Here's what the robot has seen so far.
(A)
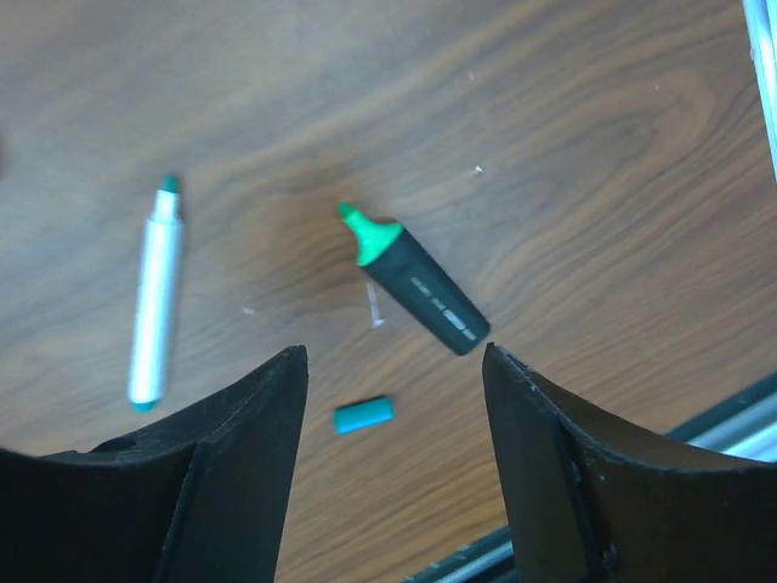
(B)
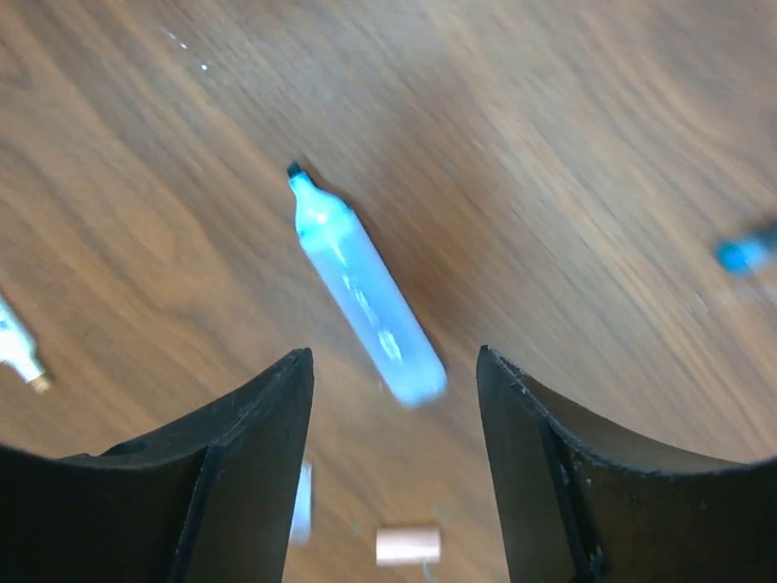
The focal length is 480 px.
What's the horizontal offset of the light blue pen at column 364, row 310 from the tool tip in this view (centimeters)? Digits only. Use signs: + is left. +1.1
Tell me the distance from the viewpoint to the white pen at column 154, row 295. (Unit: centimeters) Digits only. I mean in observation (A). 21.1
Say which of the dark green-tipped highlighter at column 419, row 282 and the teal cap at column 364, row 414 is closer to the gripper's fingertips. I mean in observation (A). dark green-tipped highlighter
